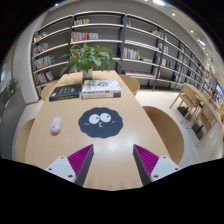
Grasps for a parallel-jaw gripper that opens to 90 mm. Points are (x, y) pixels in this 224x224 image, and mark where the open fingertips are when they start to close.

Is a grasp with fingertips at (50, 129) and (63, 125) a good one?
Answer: Yes

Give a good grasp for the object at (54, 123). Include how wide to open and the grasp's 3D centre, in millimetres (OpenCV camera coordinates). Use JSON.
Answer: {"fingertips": [[49, 129], [62, 129]], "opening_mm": 79, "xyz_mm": [-274, 86, 357]}

